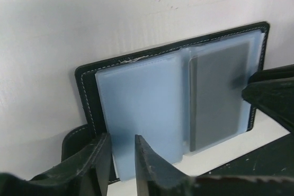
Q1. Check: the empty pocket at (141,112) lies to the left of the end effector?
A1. No

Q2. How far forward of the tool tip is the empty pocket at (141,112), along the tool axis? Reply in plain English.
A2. The forward distance from the fingertips along the gripper's pointing direction to the empty pocket at (141,112) is 1.2 centimeters.

